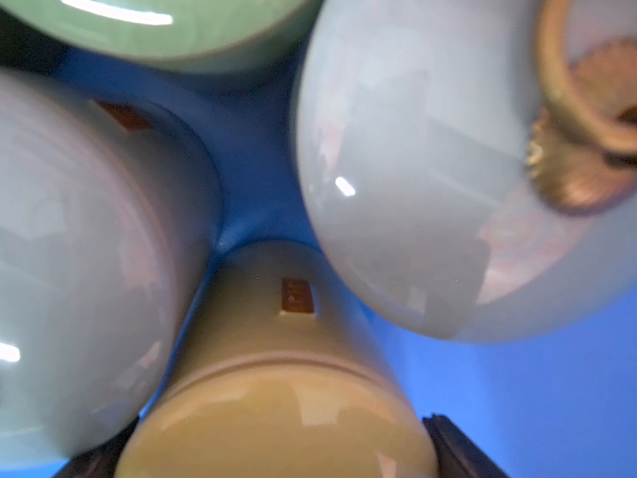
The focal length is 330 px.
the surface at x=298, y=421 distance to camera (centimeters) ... 6.5
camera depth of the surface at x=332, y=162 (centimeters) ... 5.3
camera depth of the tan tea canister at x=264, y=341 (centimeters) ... 7.5
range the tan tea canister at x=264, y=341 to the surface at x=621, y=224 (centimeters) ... 6.8
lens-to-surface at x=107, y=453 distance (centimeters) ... 7.6
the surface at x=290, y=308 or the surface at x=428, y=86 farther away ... surface at x=290, y=308
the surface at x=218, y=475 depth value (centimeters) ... 6.4
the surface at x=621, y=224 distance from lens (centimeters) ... 5.7
